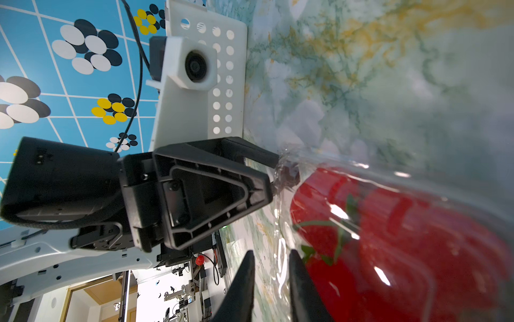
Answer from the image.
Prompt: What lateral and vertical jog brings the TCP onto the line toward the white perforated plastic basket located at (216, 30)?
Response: 55 mm left and 116 mm up

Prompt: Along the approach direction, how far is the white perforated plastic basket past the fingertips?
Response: 165 mm

